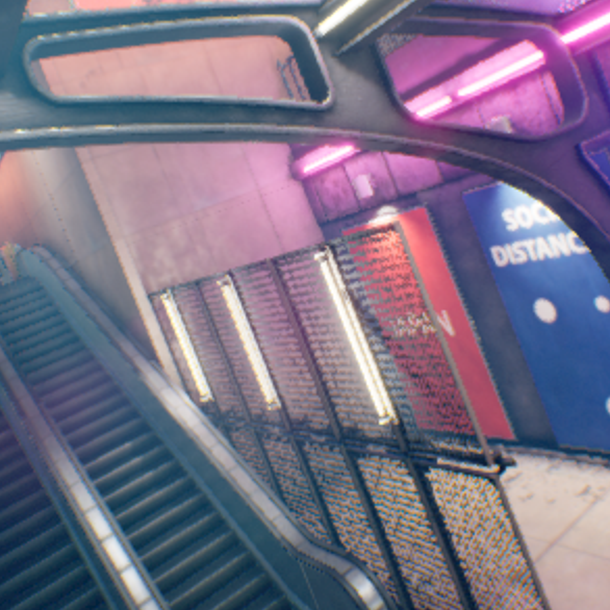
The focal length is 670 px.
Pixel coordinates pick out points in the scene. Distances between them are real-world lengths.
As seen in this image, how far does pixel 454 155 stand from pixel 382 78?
1.01m

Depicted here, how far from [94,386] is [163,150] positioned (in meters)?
4.82

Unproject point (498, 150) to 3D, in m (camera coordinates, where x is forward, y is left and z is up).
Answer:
(6.42, -1.91, 1.55)

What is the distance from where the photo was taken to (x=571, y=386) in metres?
10.3

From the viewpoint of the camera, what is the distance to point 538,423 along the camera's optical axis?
448 inches

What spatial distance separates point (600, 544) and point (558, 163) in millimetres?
4950

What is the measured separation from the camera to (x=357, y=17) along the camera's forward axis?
527cm

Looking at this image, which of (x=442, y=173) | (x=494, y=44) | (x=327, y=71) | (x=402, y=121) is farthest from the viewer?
(x=442, y=173)

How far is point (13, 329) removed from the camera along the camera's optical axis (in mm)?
14696

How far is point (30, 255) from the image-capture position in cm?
1609

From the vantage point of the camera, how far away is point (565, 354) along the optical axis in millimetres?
10097

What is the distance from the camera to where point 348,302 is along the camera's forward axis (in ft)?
22.6

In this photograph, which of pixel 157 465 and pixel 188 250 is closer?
pixel 157 465

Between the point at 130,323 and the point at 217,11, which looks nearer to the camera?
the point at 217,11

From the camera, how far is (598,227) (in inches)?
274

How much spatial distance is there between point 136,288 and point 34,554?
14.6ft

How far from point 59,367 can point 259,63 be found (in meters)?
7.52

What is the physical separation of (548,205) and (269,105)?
3.44 metres

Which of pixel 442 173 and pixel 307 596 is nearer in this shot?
pixel 307 596

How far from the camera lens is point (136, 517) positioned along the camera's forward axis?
36.0 feet

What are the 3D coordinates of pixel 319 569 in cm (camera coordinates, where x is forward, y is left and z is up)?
(853, -18, -312)

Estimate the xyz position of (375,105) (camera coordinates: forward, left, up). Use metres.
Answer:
(5.70, -0.63, 1.79)

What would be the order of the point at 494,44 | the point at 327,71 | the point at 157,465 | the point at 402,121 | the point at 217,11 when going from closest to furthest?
the point at 217,11 < the point at 327,71 < the point at 402,121 < the point at 494,44 < the point at 157,465
